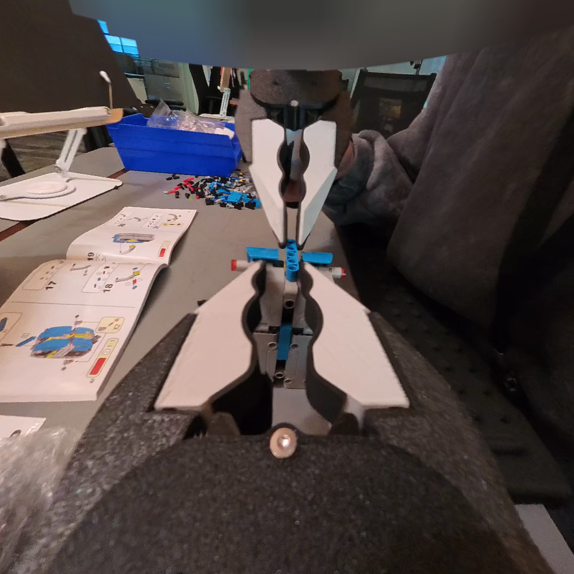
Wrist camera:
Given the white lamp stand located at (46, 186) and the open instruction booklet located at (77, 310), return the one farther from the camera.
The white lamp stand.
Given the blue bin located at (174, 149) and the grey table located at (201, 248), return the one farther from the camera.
The blue bin.
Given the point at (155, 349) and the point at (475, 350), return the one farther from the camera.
The point at (475, 350).
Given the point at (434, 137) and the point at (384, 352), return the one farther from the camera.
The point at (434, 137).
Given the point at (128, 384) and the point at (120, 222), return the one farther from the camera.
The point at (120, 222).
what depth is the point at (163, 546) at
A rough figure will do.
4cm.
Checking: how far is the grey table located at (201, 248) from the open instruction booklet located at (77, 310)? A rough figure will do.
17cm.
